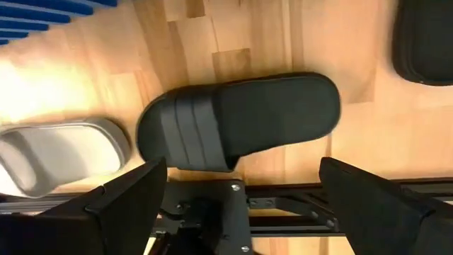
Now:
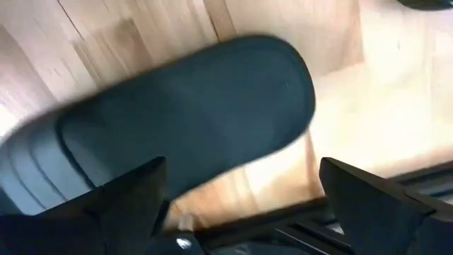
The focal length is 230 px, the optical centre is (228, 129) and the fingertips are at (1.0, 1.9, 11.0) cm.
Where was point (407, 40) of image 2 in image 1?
[401, 95]
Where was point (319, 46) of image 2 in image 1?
[349, 87]
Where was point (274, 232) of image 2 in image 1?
[295, 195]
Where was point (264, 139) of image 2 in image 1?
[304, 130]
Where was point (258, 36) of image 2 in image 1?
[317, 74]
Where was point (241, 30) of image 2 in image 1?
[307, 68]
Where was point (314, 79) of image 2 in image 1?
[341, 105]
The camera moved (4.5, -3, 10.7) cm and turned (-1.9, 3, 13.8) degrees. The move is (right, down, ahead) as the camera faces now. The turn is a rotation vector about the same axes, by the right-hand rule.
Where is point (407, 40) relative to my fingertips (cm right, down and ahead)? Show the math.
In image 1: (401, 95)
Lens distortion: small
Without the rotation = (401, 95) rotated by (1.9, -3, -13.8) degrees = (371, 51)
Parallax in x = 371 - 407 = -36 px
Pixels from centre = 371 - 228 = 143 px
Depth = (focal length × move right - pixels from centre × move ahead) / parallax = (230 × 4.5 - 143 × 10.7) / (-36) = (1035 - 1530.1) / (-36) = -495.1 / (-36) = 13.8 cm
Right of the camera ≈ 11.0 cm
Down from the camera ≈ -5.5 cm
Offset = (right, down, depth) - fingertips = (11.0, -5.5, 13.8) - (1.0, 1.9, 11.0) = (10.0, -7.4, 2.8) cm
Would the fingertips close on that exact spot? no
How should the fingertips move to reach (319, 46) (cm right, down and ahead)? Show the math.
In image 1: (349, 87)
Lens distortion: small
Without the rotation = (349, 87) rotated by (1.9, -3, -13.8) degrees = (321, 54)
Parallax in y = 54 - 46 = 8 px, too small to triangulate
Estimated depth ≈ 14.3 cm
Right of the camera = (x - centre x) × depth / focal length = (319 - 228) × 14.3 / 230 = 5.7 cm
Down from the camera = (y - centre y) × depth / focal length = (46 - 129) × 14.3 / 230 = -5.2 cm
Offset = (right, down, depth) - fingertips = (5.7, -5.2, 14.3) - (1.0, 1.9, 11.0) = (4.7, -7.1, 3.3) cm
Would the fingertips close on that exact spot? no
